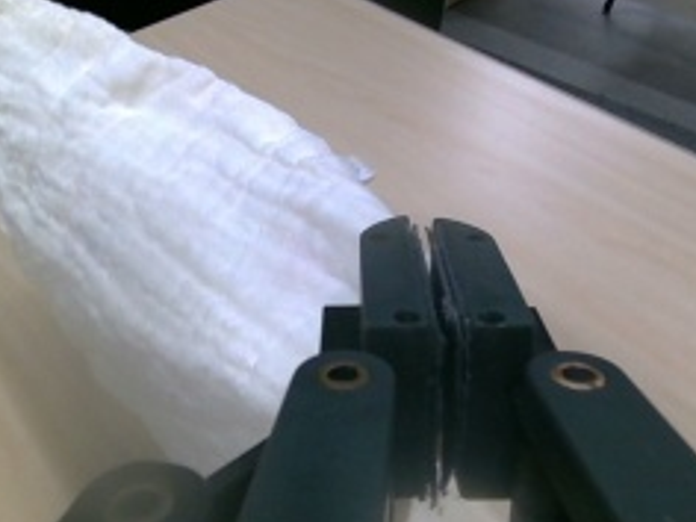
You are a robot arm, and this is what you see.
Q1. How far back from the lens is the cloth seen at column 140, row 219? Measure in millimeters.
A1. 174

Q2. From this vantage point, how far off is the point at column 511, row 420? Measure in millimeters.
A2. 78

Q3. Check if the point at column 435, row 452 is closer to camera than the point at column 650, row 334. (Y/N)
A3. Y.

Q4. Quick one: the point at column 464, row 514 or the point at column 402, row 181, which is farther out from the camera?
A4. point at column 402, row 181

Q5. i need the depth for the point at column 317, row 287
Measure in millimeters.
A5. 149

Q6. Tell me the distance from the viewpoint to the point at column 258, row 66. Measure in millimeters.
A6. 527

